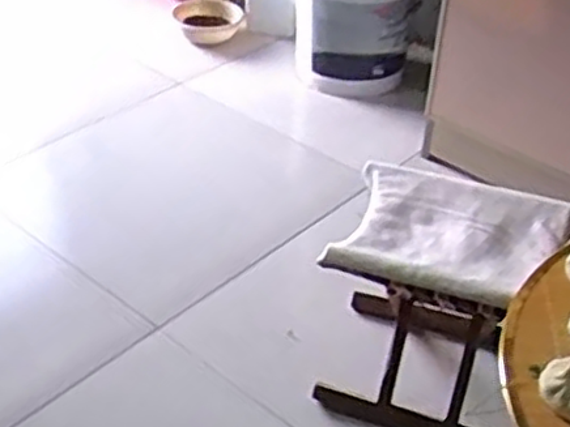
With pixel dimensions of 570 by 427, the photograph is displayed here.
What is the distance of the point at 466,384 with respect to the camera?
139.2 cm

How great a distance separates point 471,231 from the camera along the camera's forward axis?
4.048 feet

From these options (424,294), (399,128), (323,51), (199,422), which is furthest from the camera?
(323,51)

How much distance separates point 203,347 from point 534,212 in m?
0.585

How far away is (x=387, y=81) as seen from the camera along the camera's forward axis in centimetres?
217.0

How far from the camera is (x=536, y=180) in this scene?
1.791m

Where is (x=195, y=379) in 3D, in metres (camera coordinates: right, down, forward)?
(-0.147, 0.272, 1.381)

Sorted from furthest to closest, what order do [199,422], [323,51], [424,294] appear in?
[323,51] → [199,422] → [424,294]

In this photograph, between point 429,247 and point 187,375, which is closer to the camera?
point 429,247

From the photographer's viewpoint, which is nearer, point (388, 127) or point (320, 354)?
point (320, 354)

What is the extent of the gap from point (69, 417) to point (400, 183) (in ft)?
2.170

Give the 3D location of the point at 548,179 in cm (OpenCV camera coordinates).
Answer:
(55.5, -7.1, 179.0)

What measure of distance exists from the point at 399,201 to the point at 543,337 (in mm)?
491

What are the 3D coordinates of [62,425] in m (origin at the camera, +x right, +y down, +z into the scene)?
(-0.366, 0.347, 1.378)

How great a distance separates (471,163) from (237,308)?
26.27 inches

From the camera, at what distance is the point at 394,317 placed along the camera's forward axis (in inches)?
58.56

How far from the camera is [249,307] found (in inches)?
61.40

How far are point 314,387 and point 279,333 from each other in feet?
0.503

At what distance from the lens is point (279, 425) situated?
4.210 ft

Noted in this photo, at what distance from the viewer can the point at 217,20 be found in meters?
2.546

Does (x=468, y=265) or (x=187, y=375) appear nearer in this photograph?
(x=468, y=265)

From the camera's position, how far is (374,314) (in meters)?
1.499

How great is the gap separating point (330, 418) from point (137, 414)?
31.6 centimetres
